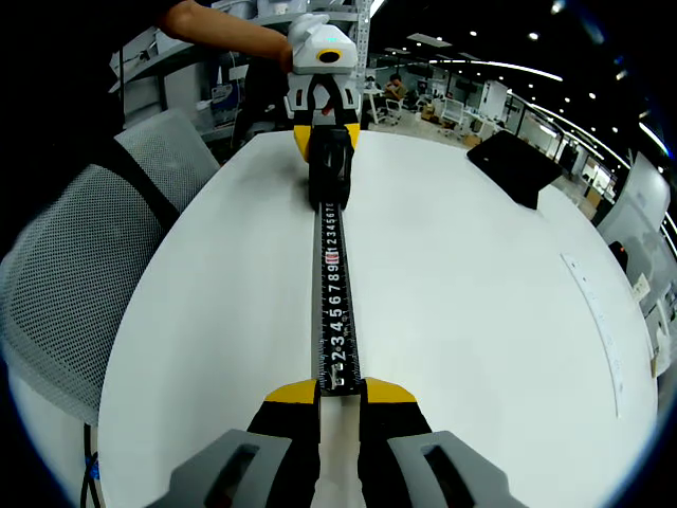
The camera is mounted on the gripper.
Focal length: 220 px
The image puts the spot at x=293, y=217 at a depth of 0.224 m.
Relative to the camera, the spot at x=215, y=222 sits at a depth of 0.213 m.
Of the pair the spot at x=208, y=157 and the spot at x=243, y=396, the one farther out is the spot at x=208, y=157.
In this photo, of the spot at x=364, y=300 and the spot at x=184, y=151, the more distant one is the spot at x=184, y=151.
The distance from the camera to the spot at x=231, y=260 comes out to 0.179 m.
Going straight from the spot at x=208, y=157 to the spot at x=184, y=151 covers 0.069 m.
